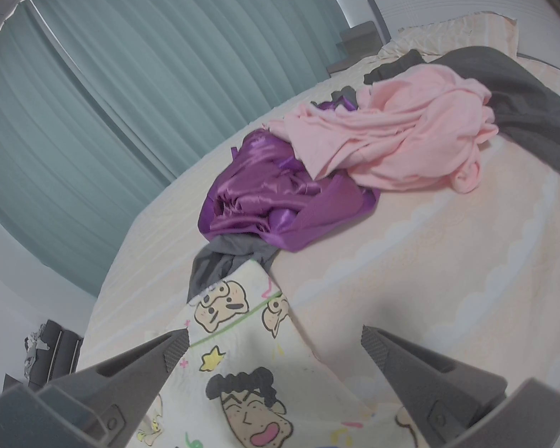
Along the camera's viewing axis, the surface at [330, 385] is 8 centimeters out.
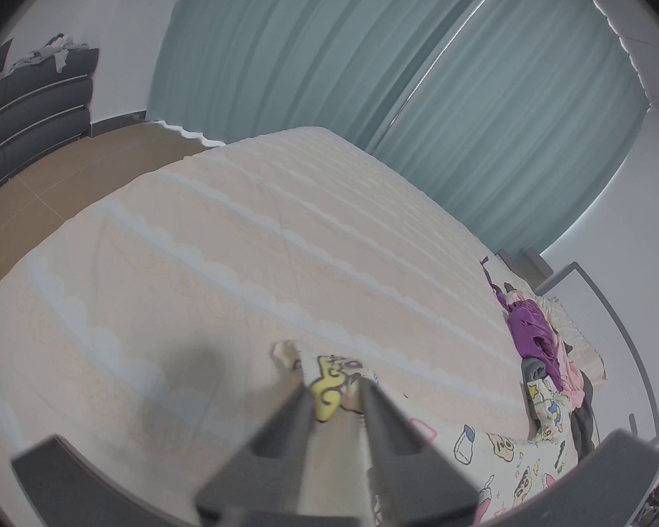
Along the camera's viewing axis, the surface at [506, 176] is 102 centimeters out.
